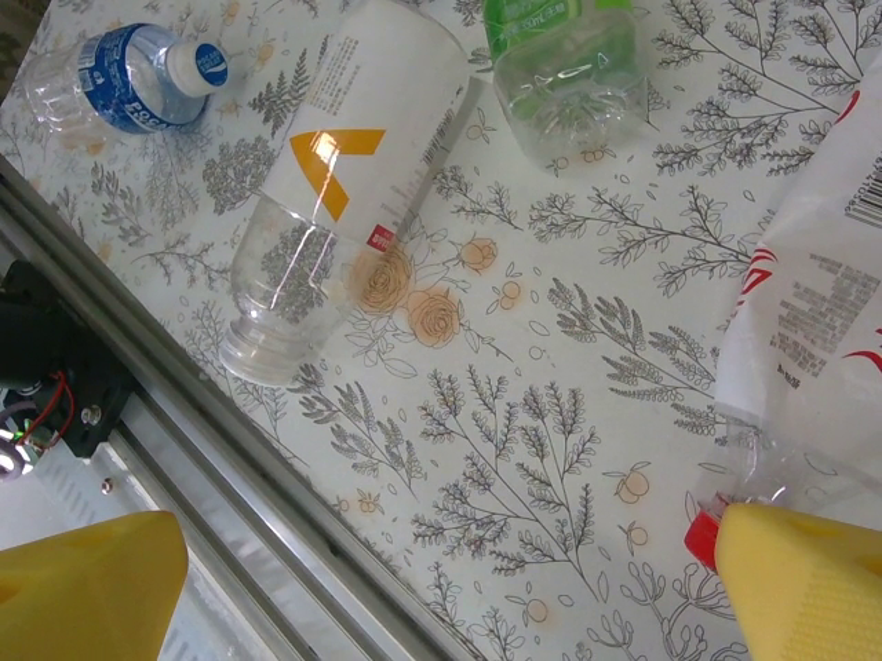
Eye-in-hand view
**Question:** With image x growing to the right, if the target is the white-label bottle at pixel x=356, y=153 and the gripper is at the blue bottle at pixel x=117, y=86, is the error (target x minus gripper x) negative or positive?
Options: negative | positive
**Answer:** positive

**Question:** Which half of the picture would contain the blue bottle at pixel x=117, y=86, right or left, after a flip that keeps the left and right edges where they are?
Options: left | right
**Answer:** left

